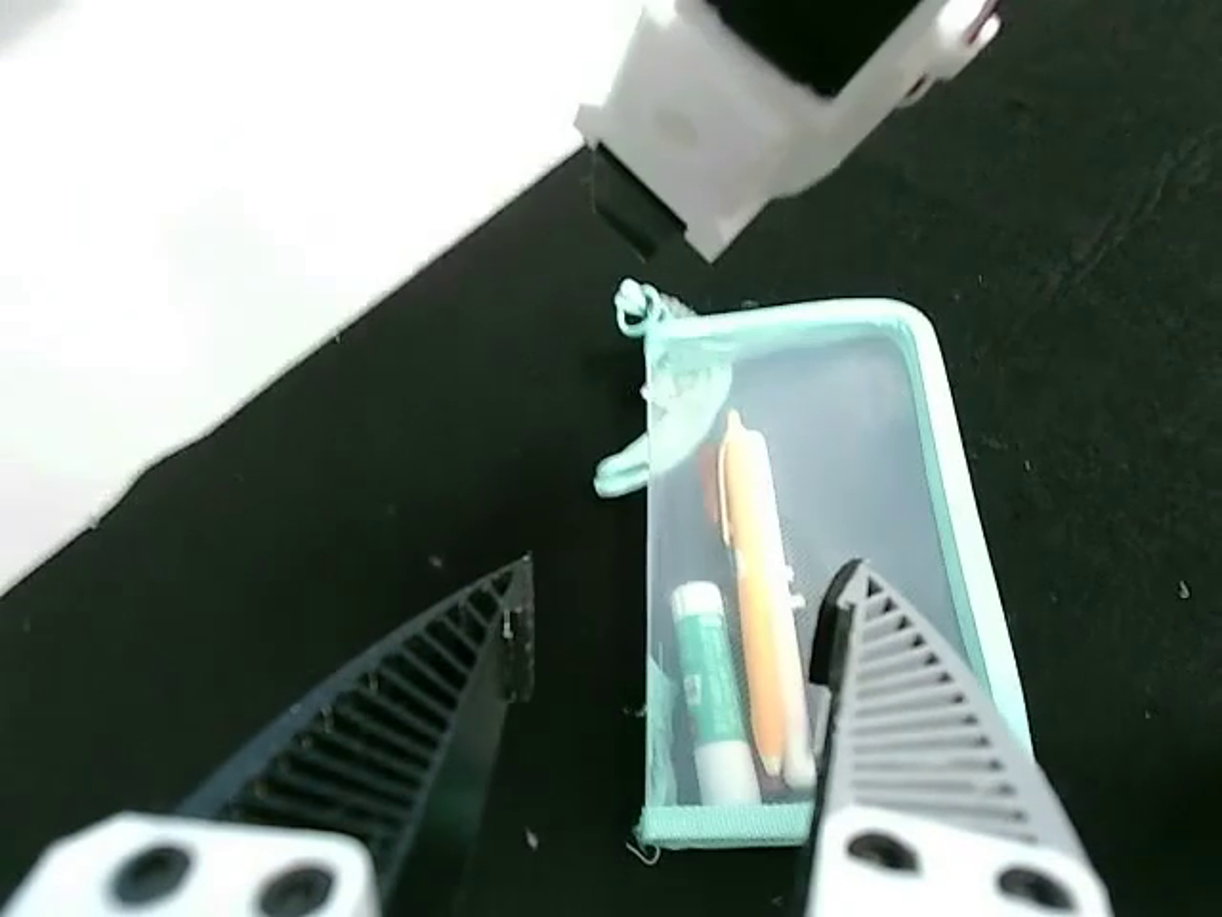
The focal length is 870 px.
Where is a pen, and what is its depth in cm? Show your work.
Position in the image: (755, 575)
Opposite edges: (736, 412), (791, 787)
Apparent size = sqrt((791 - 736)^2 + (787 - 412)^2) = 379 px
Actual size: about 14.5 cm
Depth = focal length * actual size / apparent size = 870 * 14.5 / 379 = 33.3 cm
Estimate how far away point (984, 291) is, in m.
0.356
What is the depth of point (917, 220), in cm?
38.5
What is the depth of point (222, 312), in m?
0.501
